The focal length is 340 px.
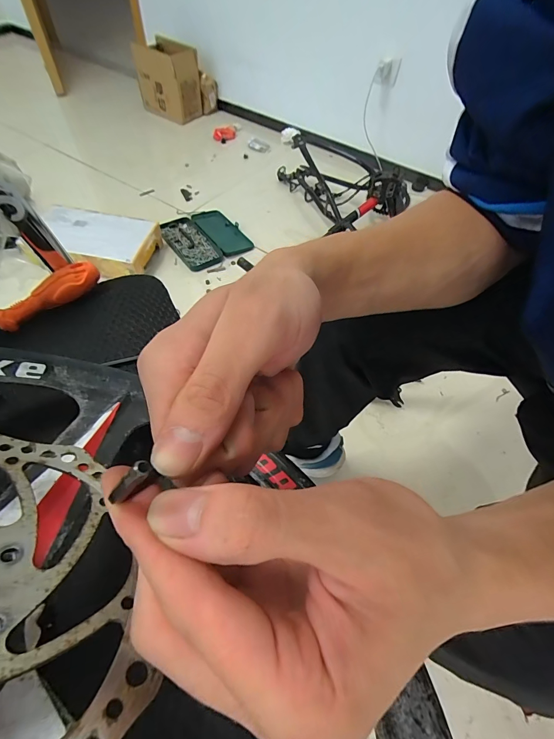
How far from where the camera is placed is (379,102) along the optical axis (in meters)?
1.361

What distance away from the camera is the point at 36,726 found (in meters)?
0.115

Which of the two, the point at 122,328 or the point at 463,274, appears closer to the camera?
the point at 463,274

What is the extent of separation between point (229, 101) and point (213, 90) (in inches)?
3.51

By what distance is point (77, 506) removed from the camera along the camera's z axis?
186mm

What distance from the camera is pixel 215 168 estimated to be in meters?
1.431

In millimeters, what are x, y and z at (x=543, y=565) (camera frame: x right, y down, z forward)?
(102, 75, 130)

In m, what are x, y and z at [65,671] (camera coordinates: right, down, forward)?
(-0.109, 0.155, 0.175)

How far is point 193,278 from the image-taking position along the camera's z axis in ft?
3.418

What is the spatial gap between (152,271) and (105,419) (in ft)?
2.865

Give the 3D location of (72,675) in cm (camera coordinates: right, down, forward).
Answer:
(-10.5, 15.8, 17.6)

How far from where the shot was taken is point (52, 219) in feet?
3.243

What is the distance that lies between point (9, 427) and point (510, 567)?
0.354 metres

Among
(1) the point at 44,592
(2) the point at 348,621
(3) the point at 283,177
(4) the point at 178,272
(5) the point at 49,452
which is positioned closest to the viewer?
(2) the point at 348,621

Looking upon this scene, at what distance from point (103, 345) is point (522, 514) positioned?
34.6 centimetres

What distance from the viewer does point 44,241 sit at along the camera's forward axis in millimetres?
348

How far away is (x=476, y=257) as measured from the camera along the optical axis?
9.55 inches

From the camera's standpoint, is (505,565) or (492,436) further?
(492,436)

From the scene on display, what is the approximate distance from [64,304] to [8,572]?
0.301 metres

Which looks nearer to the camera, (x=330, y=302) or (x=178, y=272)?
(x=330, y=302)

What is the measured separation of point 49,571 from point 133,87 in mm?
2184

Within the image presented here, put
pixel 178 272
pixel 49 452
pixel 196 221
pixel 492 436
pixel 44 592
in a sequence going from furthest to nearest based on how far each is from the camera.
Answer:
1. pixel 196 221
2. pixel 178 272
3. pixel 492 436
4. pixel 49 452
5. pixel 44 592

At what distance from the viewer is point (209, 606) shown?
0.089 metres
